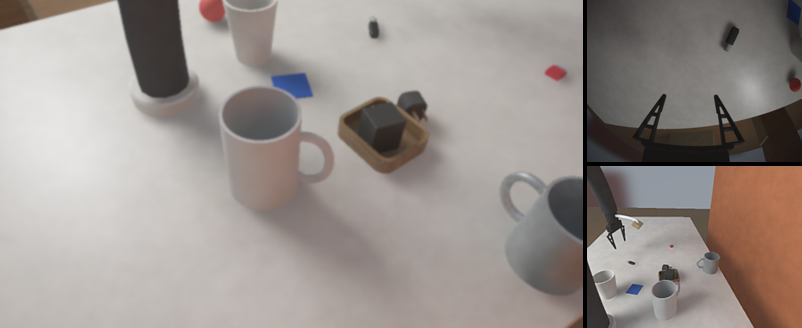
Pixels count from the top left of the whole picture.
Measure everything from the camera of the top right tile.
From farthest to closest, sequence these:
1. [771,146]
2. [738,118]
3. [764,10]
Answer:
[771,146] → [738,118] → [764,10]

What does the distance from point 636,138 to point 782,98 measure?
41.0 cm

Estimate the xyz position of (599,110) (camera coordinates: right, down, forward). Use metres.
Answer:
(-0.560, 0.176, 0.385)

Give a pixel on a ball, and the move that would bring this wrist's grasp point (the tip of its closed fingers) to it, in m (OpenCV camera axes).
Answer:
[795, 85], offset (0.294, -0.014, 0.014)

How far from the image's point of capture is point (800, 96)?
24.9 centimetres

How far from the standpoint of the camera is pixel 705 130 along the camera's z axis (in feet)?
5.634

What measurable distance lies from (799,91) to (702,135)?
1752mm

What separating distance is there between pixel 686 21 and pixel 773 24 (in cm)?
18.0

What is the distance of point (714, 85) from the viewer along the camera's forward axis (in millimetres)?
235

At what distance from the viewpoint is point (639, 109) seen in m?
0.313

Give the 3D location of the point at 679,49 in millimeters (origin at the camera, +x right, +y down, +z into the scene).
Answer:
(-29, -62, 188)

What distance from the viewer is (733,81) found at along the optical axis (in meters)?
0.224

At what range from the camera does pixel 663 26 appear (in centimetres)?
16.2

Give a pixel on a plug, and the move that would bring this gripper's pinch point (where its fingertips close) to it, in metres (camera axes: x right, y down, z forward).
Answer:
(731, 38), offset (0.074, -0.099, -0.008)

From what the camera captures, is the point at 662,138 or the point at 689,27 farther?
the point at 662,138

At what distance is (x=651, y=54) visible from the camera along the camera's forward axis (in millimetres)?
196

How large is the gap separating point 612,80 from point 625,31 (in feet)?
0.573

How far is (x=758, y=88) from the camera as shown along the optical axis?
0.233m

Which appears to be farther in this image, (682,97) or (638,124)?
(638,124)
